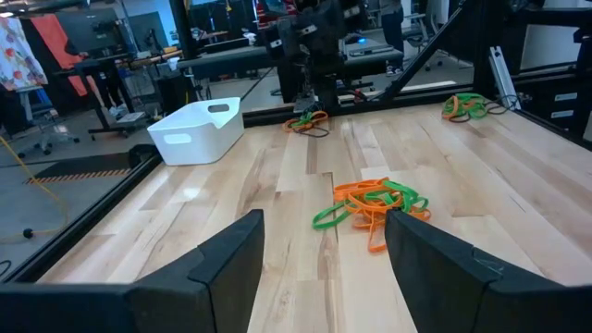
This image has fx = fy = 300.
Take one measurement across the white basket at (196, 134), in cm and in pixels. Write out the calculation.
Actual span ≈ 20.0 cm
Edges: (153, 139), (244, 126)
Apparent span = √((244 - 153)² + (139 - 126)²) = 92 px
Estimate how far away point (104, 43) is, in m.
3.709
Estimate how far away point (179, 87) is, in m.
4.542
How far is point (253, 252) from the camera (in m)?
0.089
